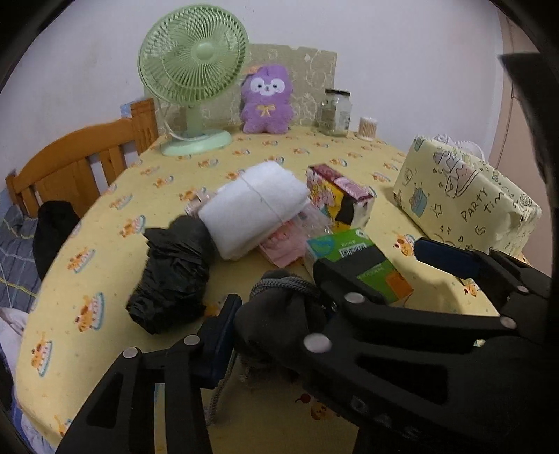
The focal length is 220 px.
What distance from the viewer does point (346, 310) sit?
6.8cm

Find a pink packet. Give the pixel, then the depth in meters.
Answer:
(283,244), 0.177 meters

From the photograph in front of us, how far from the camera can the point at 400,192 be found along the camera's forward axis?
0.241 m

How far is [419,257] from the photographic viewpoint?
0.144 m

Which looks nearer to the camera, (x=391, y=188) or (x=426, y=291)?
(x=426, y=291)

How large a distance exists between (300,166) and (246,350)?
30.9cm

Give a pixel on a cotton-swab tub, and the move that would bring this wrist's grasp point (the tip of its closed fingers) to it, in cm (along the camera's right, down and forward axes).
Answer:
(368, 128), offset (25.6, -37.7, 40.5)

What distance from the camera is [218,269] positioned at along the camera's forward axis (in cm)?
16.4

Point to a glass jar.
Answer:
(334,112)

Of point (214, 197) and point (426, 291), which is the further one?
point (214, 197)

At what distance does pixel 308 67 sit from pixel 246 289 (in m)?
0.669

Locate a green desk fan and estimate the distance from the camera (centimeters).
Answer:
(192, 80), 26.6 centimeters

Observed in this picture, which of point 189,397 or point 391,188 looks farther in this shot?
point 391,188

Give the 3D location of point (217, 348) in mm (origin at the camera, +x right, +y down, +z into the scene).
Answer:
(-24, 39, 71)

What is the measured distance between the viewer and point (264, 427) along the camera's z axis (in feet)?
0.265

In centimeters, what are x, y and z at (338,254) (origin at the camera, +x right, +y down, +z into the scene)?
(3.9, 0.7, 14.7)

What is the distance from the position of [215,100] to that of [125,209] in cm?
47.8

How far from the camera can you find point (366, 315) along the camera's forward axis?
2.47 inches

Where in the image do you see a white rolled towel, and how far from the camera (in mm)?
(255, 206), 169 mm

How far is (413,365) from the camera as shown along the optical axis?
0.136 feet

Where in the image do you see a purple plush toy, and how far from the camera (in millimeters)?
[267, 101], 463 millimeters

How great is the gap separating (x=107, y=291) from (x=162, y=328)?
8.2 cm

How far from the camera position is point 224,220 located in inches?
6.72
